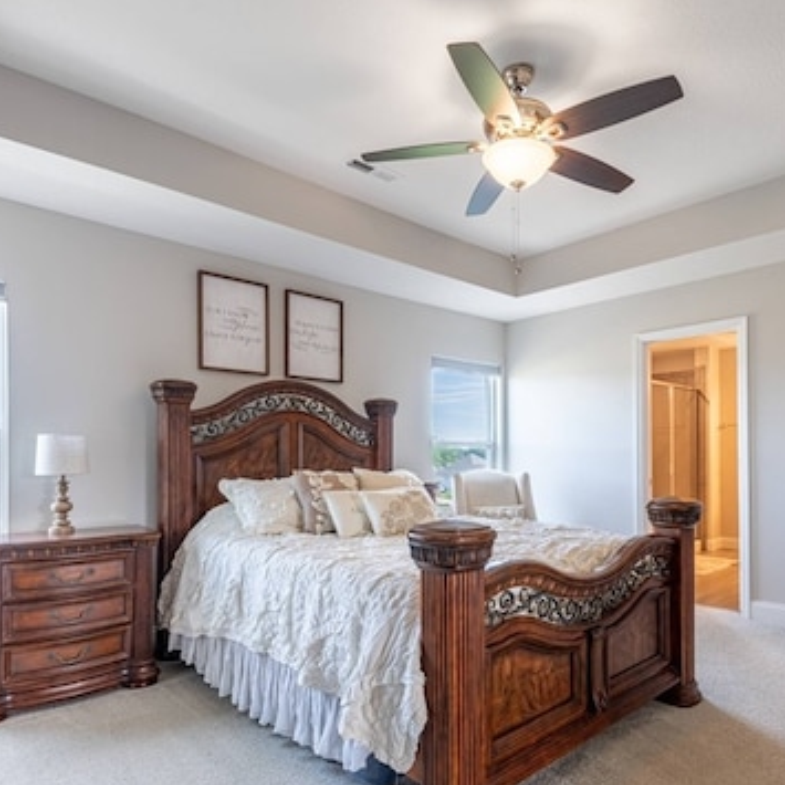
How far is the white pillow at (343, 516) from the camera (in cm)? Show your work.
Edges: (338, 489), (354, 537)
Actual span ≈ 27.5 cm
Apparent span = √((354 - 338)² + (537 - 489)²) = 51 px
Focal length ≈ 600 px
Distance = focal length × actual span / apparent span = 600 × 27.5 / 51 = 323.5 cm
